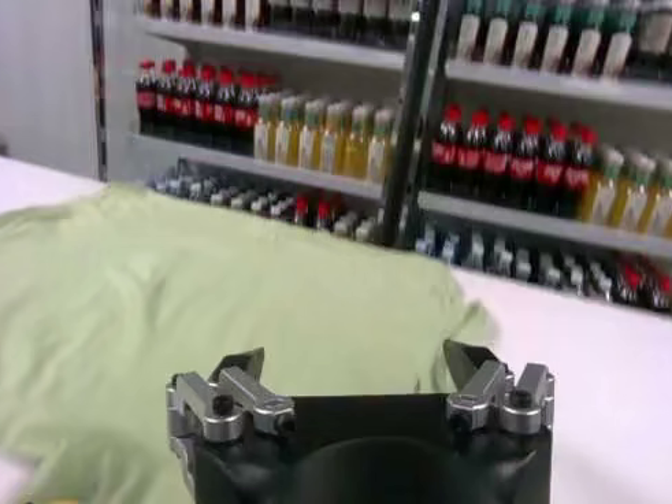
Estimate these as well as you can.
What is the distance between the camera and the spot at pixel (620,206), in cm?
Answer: 100.1 cm.
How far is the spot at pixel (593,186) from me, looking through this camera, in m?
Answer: 0.993 m.
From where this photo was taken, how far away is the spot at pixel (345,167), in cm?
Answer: 113.1 cm.
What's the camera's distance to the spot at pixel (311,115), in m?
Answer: 1.127 m.
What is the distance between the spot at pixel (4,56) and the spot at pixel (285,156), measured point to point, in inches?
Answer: 69.8 in.
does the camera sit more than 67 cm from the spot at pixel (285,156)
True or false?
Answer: True.
